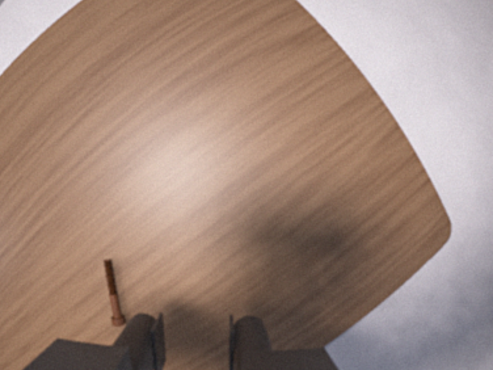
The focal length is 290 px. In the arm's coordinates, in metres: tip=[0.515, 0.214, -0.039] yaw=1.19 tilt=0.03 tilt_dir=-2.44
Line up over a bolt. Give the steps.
Bolt: at (113, 294)
Spot straight below the gripper: (203, 308)
Error right in the image: about -0.046 m
Error up in the image: about 0.007 m
Image right, in the arm's axes = (cos(yaw), sin(yaw)) = (cos(1.19), sin(1.19)) = (0.372, 0.928)
Image up, in the arm's axes = (-sin(yaw), cos(yaw)) = (-0.928, 0.372)
Move = error right * image right + error up * image up = -0.046 * (0.372, 0.928) + 0.007 * (-0.928, 0.372) = (-0.024, -0.040) m
New position = tip + move = (0.515, 0.214) + (-0.024, -0.040) = (0.491, 0.174) m
Length of the move = sqrt((-0.024)^2 + (-0.040)^2) = 0.047 m
Lined up before the move (within 0.02 m)? 0.047 >= 0.02, so no
